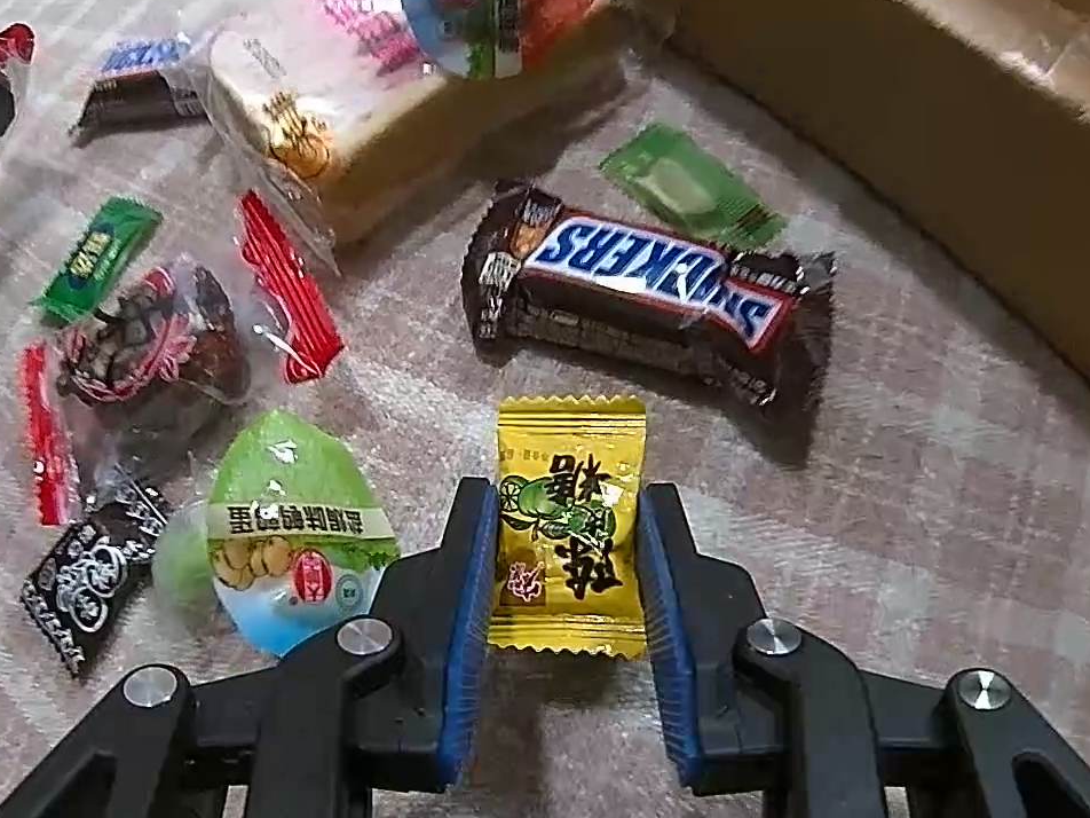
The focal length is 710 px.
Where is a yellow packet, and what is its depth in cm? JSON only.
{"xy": [569, 459], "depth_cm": 11.4}
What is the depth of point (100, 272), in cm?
17.5
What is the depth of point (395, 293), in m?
0.170
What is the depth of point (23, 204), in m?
0.200
